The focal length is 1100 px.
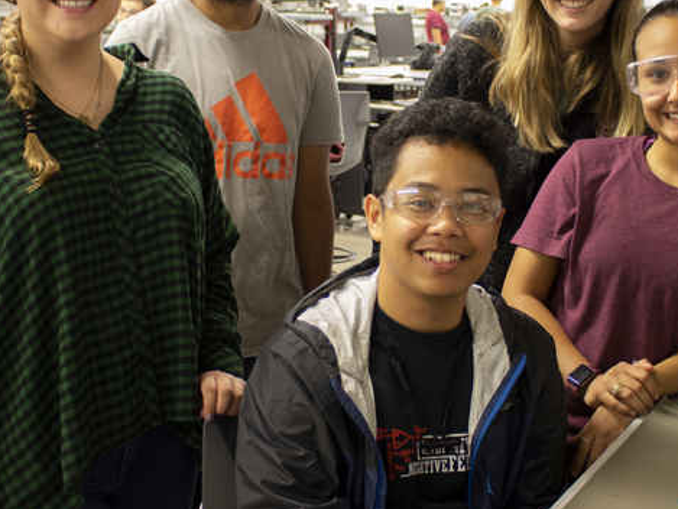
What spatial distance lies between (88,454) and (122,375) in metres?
0.11

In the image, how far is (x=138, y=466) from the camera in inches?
56.1

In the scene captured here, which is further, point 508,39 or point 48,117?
point 508,39

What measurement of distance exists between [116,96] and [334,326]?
1.33 feet

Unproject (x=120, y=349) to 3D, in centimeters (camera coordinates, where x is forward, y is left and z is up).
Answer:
(137, 27, -12)

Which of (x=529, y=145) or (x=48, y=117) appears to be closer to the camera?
(x=48, y=117)

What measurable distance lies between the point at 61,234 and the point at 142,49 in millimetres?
739

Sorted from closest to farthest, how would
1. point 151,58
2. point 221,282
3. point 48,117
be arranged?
point 48,117, point 221,282, point 151,58

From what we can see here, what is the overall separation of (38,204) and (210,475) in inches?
16.3

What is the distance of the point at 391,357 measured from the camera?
1.44 meters

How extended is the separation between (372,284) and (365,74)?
660 centimetres

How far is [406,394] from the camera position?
1.43 metres

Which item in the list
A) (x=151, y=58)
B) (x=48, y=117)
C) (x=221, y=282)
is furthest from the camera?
(x=151, y=58)

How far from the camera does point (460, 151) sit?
1.45 meters

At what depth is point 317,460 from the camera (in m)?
1.36

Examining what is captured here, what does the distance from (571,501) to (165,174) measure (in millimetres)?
661

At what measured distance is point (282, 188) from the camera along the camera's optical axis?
2.02 metres

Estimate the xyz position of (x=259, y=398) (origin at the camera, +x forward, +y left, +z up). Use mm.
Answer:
(1402, 101, -183)

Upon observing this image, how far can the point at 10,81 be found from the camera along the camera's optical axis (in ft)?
4.33

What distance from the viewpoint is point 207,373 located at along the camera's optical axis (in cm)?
148

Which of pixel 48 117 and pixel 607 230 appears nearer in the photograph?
pixel 48 117

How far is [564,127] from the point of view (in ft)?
6.54

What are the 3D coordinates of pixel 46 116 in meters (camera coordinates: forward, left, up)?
(1.33, 0.35, 0.17)
